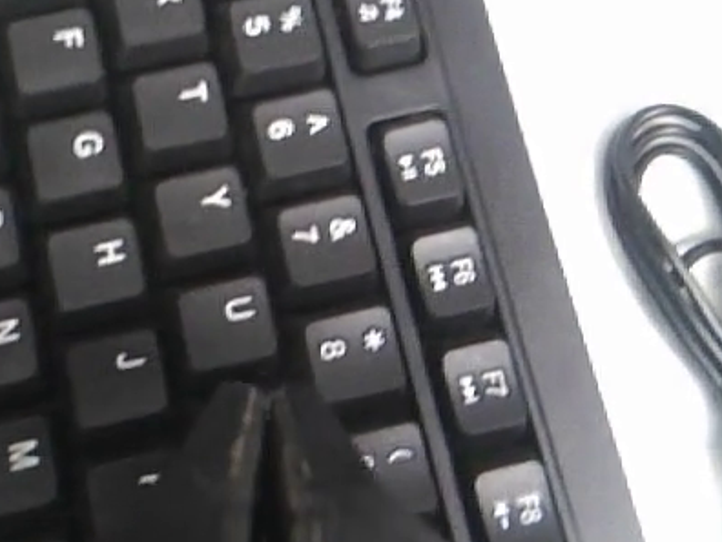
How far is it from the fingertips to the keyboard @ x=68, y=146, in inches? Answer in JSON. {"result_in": 2.6}
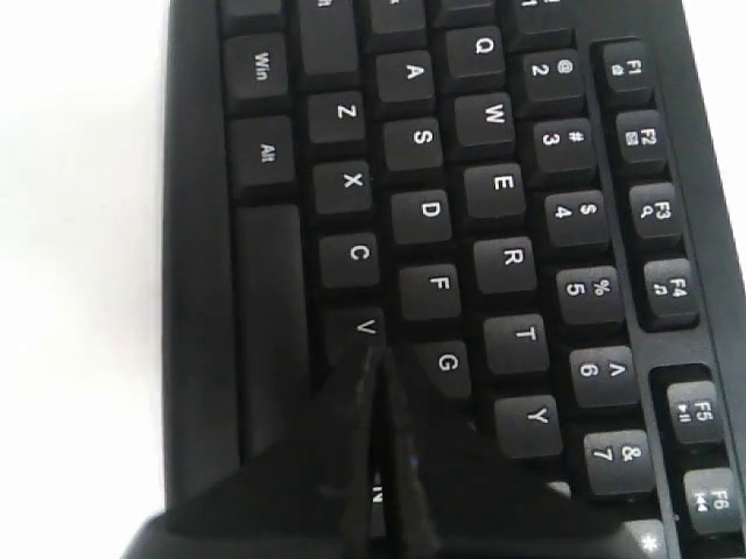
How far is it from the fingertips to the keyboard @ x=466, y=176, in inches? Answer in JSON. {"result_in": 2.5}
